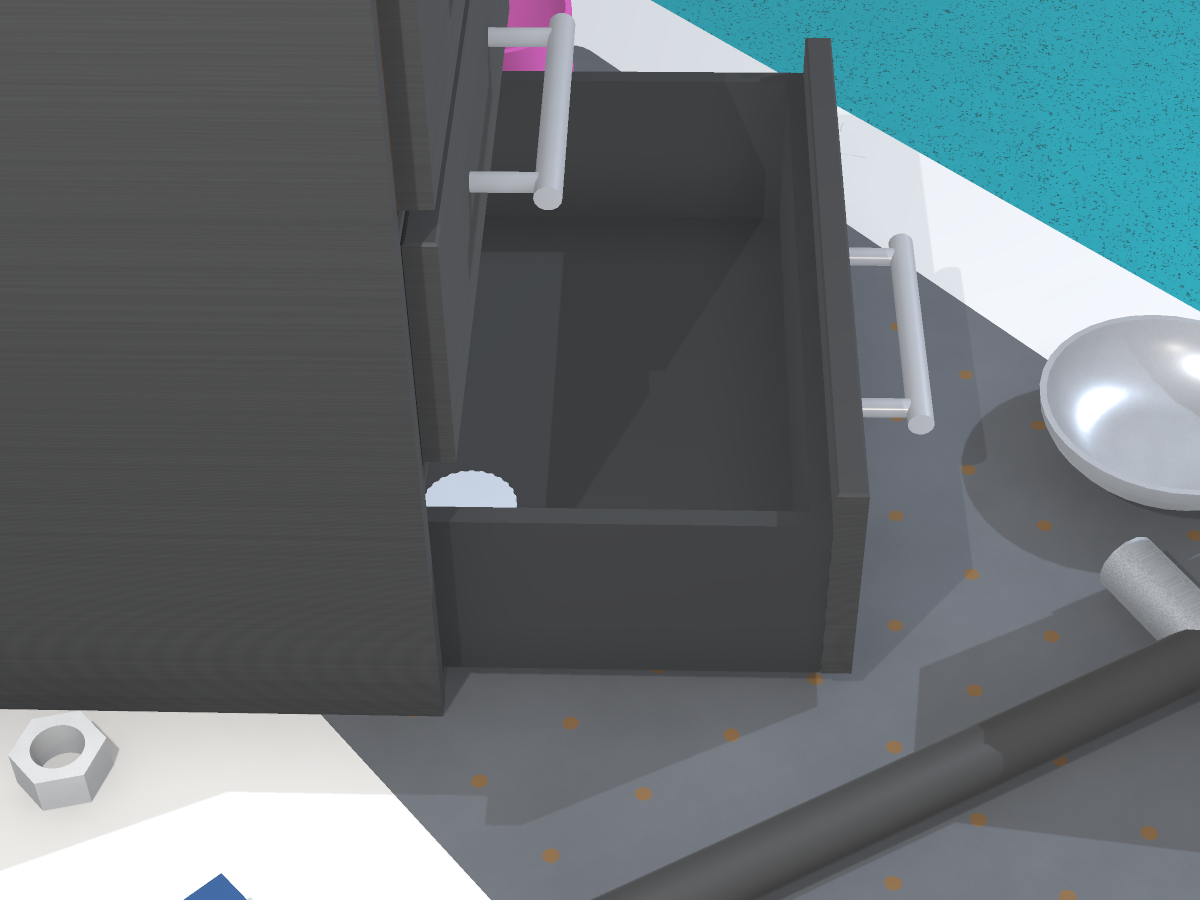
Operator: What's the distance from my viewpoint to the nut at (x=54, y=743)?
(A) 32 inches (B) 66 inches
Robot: A
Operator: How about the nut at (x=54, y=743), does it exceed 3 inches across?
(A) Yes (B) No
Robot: B
